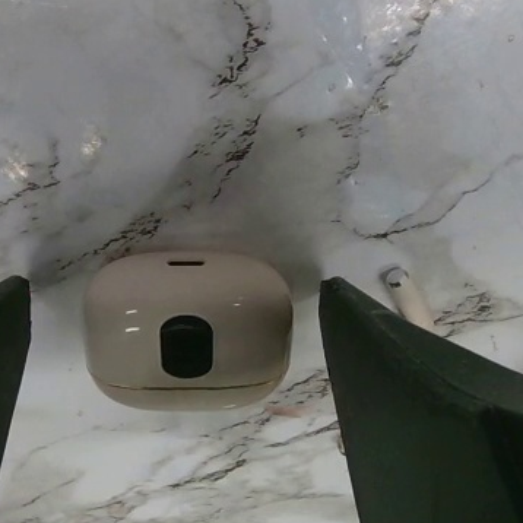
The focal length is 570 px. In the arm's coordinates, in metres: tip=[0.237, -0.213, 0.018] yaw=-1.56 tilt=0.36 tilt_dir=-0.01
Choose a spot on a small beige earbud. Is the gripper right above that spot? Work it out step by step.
Small beige earbud: pixel (408, 298)
Spot straight below the gripper: (175, 287)
Gap right in the image ~ 0.063 m
Gap up in the image ~ -0.007 m
Image right, in the arm's axes = (cos(yaw), sin(yaw)) = (cos(-1.56), sin(-1.56)) = (0.011, -1.000)
Image up, in the arm's axes = (-sin(yaw), cos(yaw)) = (1.000, 0.011)
Move = gap right * image right + gap up * image up = 0.063 * (0.011, -1.000) + (-0.007) * (1.000, 0.011) = (-0.006, -0.063) m
Target = tip + move = (0.237, -0.213) + (-0.006, -0.063) = (0.231, -0.276) m
Distance to move = sqrt((-0.006)**2 + (-0.063)**2) = 0.063 m
Lined up (within 0.02 m)? 0.063 >= 0.02, so no
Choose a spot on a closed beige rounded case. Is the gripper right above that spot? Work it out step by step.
Closed beige rounded case: pixel (189, 329)
Spot straight below the gripper: (175, 287)
Gap right in the image ~ 0.003 m
Gap up in the image ~ 0.001 m
Image right, in the arm's axes = (cos(yaw), sin(yaw)) = (cos(-1.56), sin(-1.56)) = (0.011, -1.000)
Image up, in the arm's axes = (-sin(yaw), cos(yaw)) = (1.000, 0.011)
Move = gap right * image right + gap up * image up = 0.003 * (0.011, -1.000) + 0.001 * (1.000, 0.011) = (0.001, -0.003) m
Target = tip + move = (0.237, -0.213) + (0.001, -0.003) = (0.238, -0.216) m
Distance to move = sqrt(0.001**2 + (-0.003)**2) = 0.003 m
Lined up (within 0.02 m)? 0.003 < 0.02, so yes
